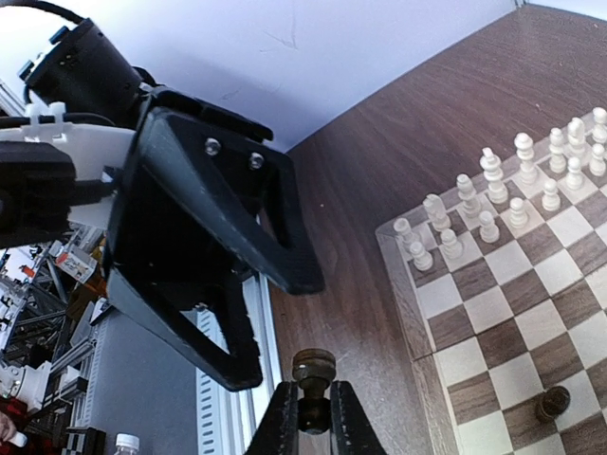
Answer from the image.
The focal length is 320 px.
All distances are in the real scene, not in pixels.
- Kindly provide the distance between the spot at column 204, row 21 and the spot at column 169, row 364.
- 22.4 in.
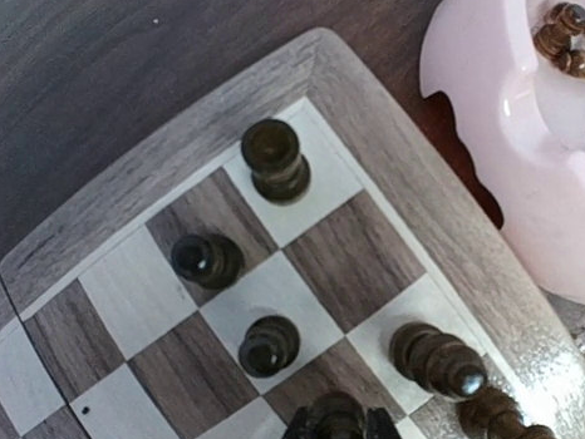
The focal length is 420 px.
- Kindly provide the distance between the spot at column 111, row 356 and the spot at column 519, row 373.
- 4.9 in.
